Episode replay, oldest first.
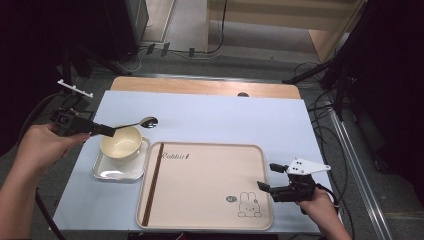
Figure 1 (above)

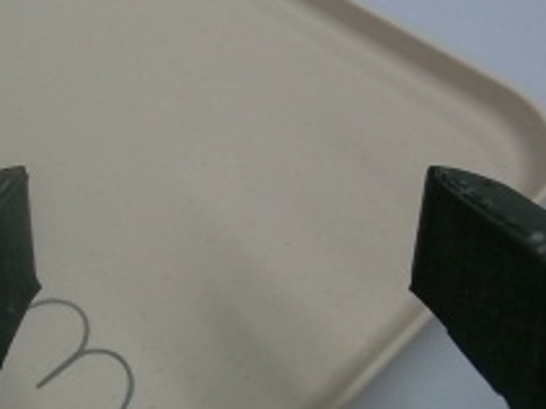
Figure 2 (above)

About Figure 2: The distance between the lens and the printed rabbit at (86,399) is 0.155 metres.
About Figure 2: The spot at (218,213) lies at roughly 0.191 metres from the camera.
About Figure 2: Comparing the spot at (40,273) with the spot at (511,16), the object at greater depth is the spot at (511,16).
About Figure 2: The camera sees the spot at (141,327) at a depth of 0.168 metres.
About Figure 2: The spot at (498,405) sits 0.160 metres from the camera.
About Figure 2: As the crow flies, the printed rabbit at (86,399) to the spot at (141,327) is 0.025 metres.
